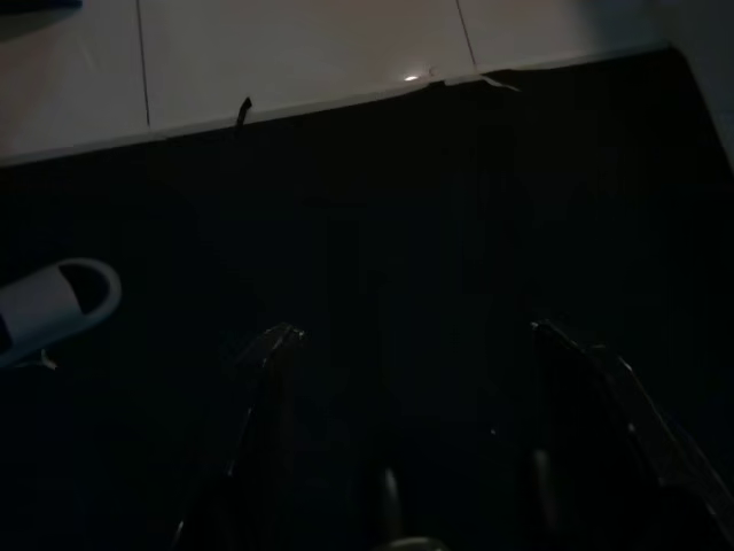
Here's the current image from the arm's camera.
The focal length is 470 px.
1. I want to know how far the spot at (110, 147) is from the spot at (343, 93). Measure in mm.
369 millimeters
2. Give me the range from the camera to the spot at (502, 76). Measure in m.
0.781 meters
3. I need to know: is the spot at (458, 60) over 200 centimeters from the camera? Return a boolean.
false
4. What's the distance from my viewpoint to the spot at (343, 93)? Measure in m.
0.756 meters
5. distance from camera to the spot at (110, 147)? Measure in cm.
70.6 centimeters
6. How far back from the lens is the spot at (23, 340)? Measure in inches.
24.5 inches
